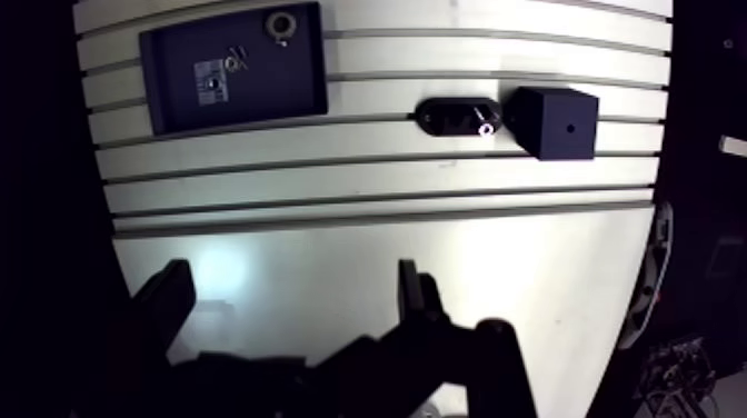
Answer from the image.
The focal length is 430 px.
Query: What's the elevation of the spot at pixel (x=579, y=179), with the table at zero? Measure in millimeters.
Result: 0 mm
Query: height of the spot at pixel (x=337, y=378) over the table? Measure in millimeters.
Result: 421 mm
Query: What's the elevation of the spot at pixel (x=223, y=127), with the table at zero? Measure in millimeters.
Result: 21 mm
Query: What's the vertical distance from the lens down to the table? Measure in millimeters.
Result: 493 mm
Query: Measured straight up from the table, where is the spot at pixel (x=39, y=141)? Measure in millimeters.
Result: 20 mm
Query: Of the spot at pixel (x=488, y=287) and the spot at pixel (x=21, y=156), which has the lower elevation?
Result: The spot at pixel (x=488, y=287)
